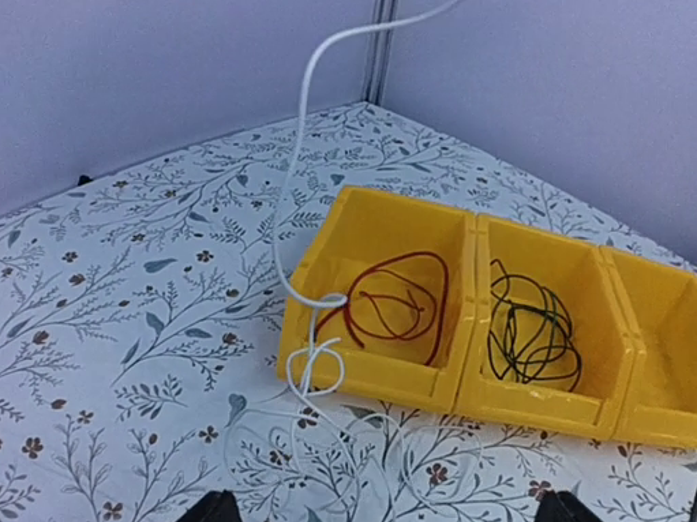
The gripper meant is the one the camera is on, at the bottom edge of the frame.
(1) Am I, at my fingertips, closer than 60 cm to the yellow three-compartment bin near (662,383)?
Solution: Yes
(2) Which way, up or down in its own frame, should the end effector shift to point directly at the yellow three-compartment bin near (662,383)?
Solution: Down
